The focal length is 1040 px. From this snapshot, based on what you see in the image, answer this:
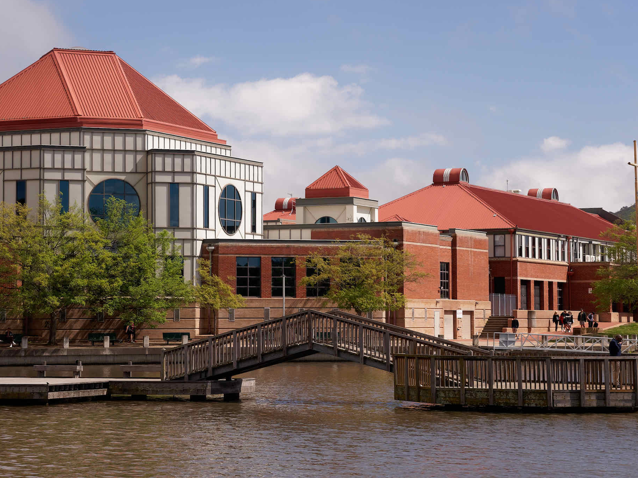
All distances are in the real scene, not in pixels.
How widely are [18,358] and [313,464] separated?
3840cm

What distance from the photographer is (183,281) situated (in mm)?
68290

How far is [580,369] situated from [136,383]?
1631 cm

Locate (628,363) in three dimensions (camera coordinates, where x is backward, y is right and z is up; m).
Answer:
(-35.36, 10.37, -4.19)

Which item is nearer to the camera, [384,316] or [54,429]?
[54,429]

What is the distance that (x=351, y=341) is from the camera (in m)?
38.8

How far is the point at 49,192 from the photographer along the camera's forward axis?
228ft

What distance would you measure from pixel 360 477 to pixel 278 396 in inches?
734

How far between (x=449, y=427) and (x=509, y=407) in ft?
15.4

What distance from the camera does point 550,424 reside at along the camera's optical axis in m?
32.3

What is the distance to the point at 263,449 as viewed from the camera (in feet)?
89.7

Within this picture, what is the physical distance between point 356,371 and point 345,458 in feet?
105

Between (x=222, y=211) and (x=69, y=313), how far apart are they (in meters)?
13.4

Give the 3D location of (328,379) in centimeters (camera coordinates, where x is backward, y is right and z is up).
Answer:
(-5163, 46, -697)

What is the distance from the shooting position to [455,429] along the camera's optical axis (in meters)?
31.1

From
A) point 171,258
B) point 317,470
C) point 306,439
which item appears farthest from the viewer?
point 171,258

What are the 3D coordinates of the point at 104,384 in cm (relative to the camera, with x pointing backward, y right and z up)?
(-3959, -823, -559)

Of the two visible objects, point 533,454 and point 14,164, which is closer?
point 533,454

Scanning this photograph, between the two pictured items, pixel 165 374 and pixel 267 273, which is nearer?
pixel 165 374

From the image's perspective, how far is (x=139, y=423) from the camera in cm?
3258

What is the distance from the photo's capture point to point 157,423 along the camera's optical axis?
32.7 metres

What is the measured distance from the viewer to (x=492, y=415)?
34515 millimetres

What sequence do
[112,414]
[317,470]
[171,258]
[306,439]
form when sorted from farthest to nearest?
[171,258], [112,414], [306,439], [317,470]
